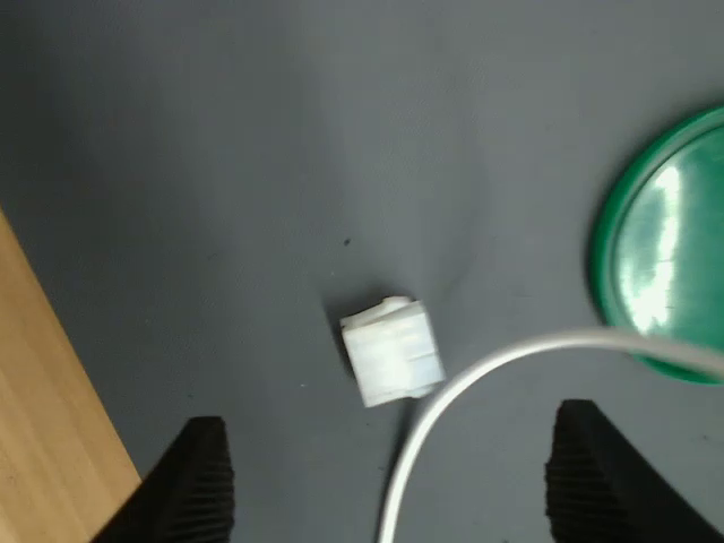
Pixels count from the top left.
> So how far is point <432, 188> from the white terminal located at <390, 352>? Roughly is fine. Say it as you would aloud.
Five centimetres.
> Depth-wise, how much farther is the white terminal located at <390, 352> than point <356, 524>? Roughly is fine. Say it as you would aloud.
Six centimetres.
> what depth is point <465, 419> at
Roughly is fine. Say it as you would aloud.
Twenty-one centimetres.
> what depth is point <487, 19> at
Roughly is fine. Say it as you would aloud.
Eighteen centimetres.
> What's the spatial distance between point <465, 419> and point <600, 173>? Roughly is fine. Say it as you would aloud.
Eight centimetres.
